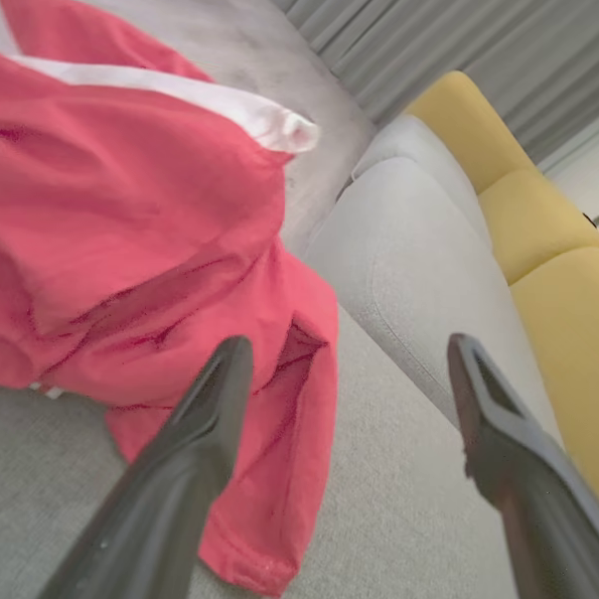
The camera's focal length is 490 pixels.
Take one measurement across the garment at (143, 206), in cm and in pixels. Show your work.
True size ≈ 12.9 cm
Edges: (26, 386), (221, 87)
Size in pixels = √((221 − 26)² + (386 − 87)²) = 357 px
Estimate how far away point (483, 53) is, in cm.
319.5
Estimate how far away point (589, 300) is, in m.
1.324
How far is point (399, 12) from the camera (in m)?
3.140
